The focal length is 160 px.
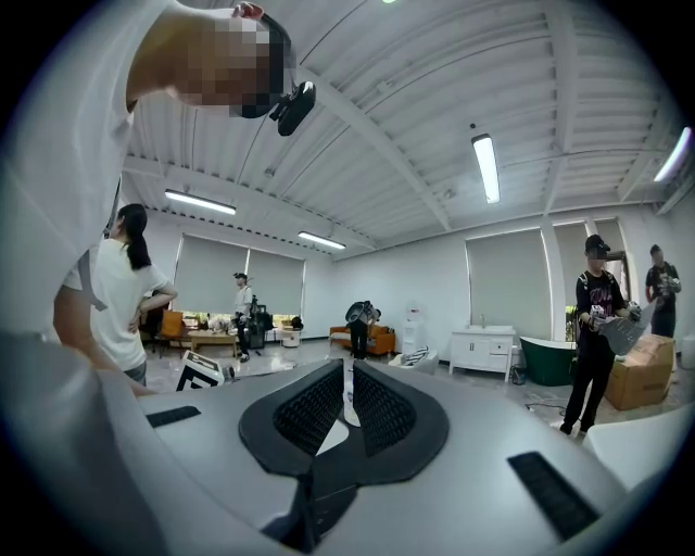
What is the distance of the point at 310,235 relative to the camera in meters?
3.071

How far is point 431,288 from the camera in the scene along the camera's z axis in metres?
3.229

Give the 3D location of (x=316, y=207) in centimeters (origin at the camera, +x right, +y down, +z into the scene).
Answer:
(-60.3, -127.6, 275.4)

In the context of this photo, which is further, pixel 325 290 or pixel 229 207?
pixel 325 290

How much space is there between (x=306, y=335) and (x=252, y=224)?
3.310 m

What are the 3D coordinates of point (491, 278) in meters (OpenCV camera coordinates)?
(2.598, -0.017, 2.476)

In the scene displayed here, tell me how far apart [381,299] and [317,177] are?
3.029 metres

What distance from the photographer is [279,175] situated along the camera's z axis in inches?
75.21

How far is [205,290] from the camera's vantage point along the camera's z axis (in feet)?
10.167

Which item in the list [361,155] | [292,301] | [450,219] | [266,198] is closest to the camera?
[361,155]

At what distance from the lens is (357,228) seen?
3.532m

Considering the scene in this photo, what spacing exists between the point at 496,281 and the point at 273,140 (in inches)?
156.03

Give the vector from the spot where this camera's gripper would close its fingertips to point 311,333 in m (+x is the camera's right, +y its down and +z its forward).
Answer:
(-1.166, 1.578, 4.585)

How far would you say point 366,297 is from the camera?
435.6 centimetres

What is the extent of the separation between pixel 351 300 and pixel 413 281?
189.6 centimetres

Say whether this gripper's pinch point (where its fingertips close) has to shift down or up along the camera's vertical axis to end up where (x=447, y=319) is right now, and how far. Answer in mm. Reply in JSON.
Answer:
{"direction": "down", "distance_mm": 739}

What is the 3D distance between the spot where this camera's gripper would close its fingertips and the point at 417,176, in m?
2.325

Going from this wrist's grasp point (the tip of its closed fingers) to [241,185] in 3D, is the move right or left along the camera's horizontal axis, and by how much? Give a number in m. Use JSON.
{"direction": "left", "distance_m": 1.635}

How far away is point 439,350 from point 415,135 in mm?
3467

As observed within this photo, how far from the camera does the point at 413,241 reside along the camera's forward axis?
3.662 m

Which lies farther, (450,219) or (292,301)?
(292,301)

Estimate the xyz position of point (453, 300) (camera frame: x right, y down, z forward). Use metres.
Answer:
(2.015, 0.408, 2.892)

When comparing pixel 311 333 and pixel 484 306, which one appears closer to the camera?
pixel 484 306

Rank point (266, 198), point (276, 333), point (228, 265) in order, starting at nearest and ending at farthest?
point (266, 198)
point (228, 265)
point (276, 333)

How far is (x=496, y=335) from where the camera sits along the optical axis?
1855mm

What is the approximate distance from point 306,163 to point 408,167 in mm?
1223

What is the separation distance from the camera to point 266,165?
171.3 cm
